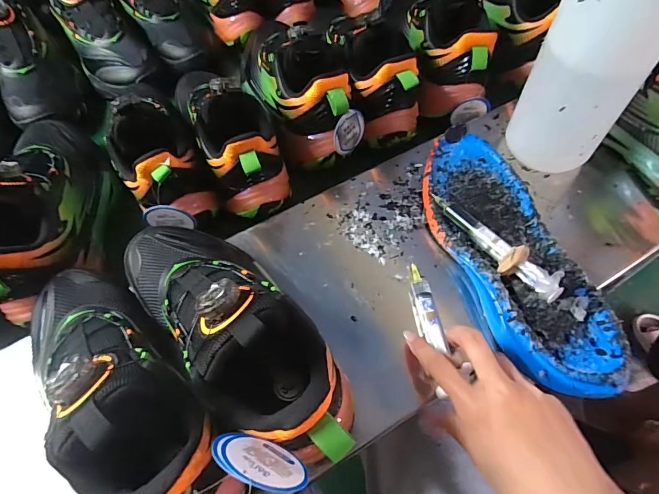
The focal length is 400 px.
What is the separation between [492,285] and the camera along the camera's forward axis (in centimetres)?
33.8

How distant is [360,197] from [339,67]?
0.498ft

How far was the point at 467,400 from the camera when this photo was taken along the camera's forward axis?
0.28m

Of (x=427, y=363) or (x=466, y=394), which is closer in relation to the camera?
(x=466, y=394)

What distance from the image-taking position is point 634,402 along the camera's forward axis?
0.89 m

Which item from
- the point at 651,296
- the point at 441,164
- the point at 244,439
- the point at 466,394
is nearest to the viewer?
the point at 244,439

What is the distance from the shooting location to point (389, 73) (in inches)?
16.44

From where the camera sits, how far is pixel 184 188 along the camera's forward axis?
417mm

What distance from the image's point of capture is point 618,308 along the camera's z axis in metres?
1.18

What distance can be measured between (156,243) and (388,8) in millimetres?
524

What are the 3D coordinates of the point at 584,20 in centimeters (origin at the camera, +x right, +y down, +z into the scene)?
(20.3, -18.0, 31.9)

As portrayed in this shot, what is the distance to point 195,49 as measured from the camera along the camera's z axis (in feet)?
1.83

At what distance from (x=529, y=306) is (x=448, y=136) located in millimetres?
200

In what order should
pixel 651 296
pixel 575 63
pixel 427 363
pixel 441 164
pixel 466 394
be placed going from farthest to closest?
pixel 651 296 > pixel 441 164 > pixel 575 63 > pixel 427 363 > pixel 466 394

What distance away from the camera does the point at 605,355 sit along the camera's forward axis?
309mm

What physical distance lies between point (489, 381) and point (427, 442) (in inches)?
4.86

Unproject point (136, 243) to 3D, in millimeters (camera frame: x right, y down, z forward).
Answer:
(-169, -3, 350)

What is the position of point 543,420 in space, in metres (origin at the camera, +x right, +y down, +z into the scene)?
(0.136, 0.110, 0.254)

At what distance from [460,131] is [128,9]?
507 millimetres

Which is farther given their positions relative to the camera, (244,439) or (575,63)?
(575,63)

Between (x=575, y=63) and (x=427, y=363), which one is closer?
(x=427, y=363)

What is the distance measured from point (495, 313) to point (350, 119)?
0.816ft

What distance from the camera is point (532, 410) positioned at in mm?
258
